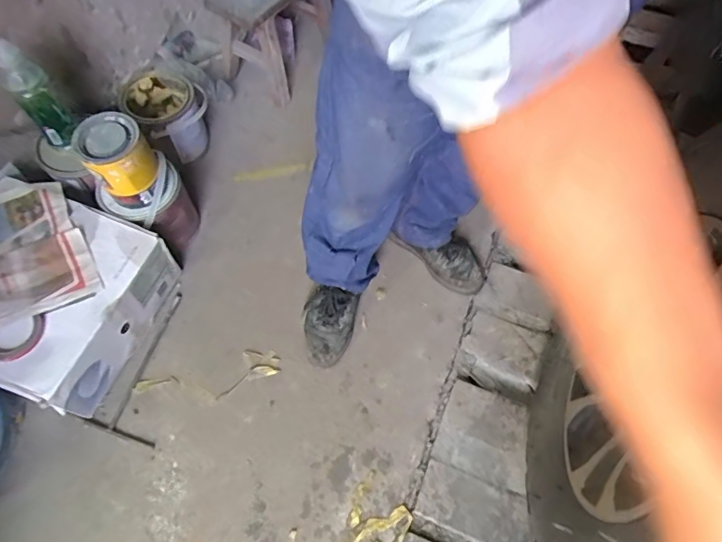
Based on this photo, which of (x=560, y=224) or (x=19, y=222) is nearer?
(x=560, y=224)

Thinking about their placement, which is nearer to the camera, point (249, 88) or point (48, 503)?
point (48, 503)

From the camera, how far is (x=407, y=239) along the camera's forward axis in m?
1.010

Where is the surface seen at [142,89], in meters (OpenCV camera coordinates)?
(-0.531, -0.440, 1.153)

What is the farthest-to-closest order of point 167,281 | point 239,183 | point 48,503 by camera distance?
point 239,183 > point 167,281 > point 48,503

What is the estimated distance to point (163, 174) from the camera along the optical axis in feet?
3.006

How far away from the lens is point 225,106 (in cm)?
125.7

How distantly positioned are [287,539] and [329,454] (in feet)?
0.509

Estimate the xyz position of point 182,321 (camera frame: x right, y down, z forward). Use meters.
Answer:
(-0.377, 0.107, 1.003)

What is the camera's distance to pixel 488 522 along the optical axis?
0.860m

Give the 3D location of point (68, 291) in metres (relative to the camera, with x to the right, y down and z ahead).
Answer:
(-0.509, 0.035, 0.826)

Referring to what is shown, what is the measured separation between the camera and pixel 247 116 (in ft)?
4.340

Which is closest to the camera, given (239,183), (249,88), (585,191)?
(585,191)

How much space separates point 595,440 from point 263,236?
78.9cm

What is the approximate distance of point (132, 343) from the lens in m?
0.936

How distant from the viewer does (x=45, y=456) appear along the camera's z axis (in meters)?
0.872

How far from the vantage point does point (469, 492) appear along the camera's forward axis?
87.9 cm

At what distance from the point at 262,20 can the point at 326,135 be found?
0.640 meters

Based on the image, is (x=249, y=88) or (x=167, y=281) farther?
(x=249, y=88)

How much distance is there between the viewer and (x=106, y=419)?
36.02 inches

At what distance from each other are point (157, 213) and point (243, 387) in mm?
379

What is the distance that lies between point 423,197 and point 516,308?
353mm

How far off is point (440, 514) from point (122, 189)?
2.672 feet
